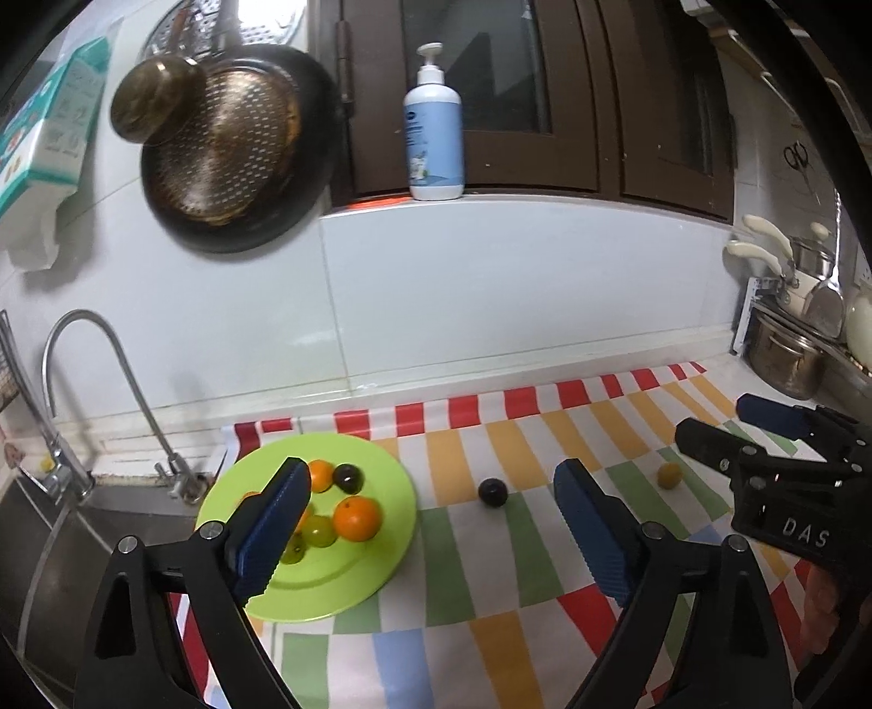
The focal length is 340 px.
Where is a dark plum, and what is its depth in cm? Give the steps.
Pixel: (347, 478)
Endpoints: (335, 467), (362, 488)
Size in pixels = √((362 − 335)² + (488 − 467)²) = 34 px
Real size ≈ 3.2 cm
Depth = focal length × real size ÷ size in pixels = 340 × 3.2 ÷ 34 = 32.0 cm
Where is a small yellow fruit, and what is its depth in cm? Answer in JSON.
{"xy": [669, 476], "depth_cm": 26.1}
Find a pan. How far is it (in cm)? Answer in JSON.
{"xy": [229, 148], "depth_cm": 20.6}
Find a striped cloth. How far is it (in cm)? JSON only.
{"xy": [491, 611], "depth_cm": 19.8}
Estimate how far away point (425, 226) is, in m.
0.322
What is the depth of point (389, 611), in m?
0.203
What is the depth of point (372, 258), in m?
0.329
